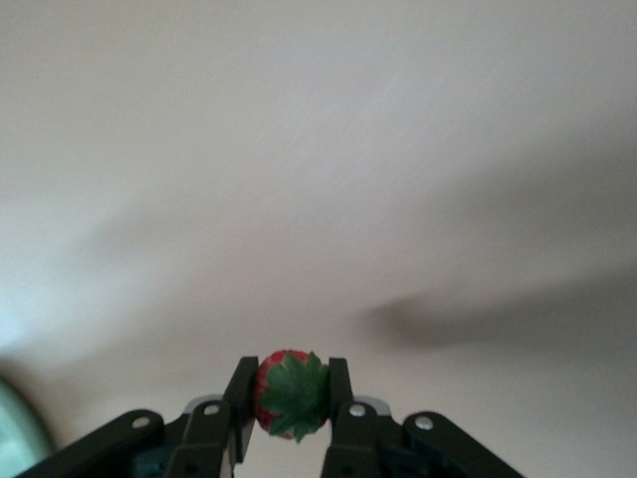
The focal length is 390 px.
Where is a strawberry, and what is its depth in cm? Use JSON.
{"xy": [291, 392], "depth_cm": 13.9}
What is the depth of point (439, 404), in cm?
22.1
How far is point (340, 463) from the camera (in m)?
0.089
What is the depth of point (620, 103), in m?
0.160
